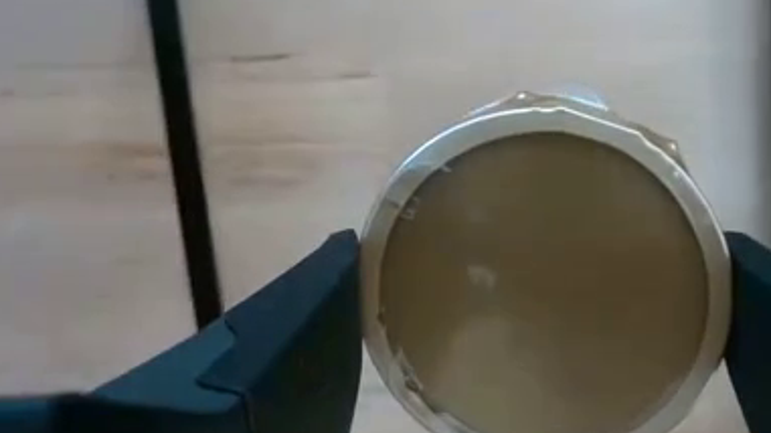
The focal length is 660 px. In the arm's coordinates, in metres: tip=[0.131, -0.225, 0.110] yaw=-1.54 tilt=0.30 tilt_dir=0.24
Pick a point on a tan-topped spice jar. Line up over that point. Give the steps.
Tan-topped spice jar: pixel (543, 298)
Spot straight below the gripper: (541, 261)
Error right in the image ~ -0.001 m
Error up in the image ~ -0.003 m
Image right, in the arm's axes = (cos(yaw), sin(yaw)) = (cos(-1.54), sin(-1.54)) = (0.031, -1.000)
Image up, in the arm's axes = (-sin(yaw), cos(yaw)) = (1.000, 0.031)
Move = error right * image right + error up * image up = -0.001 * (0.031, -1.000) + (-0.003) * (1.000, 0.031) = (-0.003, 0.001) m
Target = tip + move = (0.131, -0.225) + (-0.003, 0.001) = (0.128, -0.224) m
Distance to move = sqrt((-0.003)**2 + 0.001**2) = 0.003 m
Lined up before the move (within 0.02 m)? 0.003 < 0.02, so yes
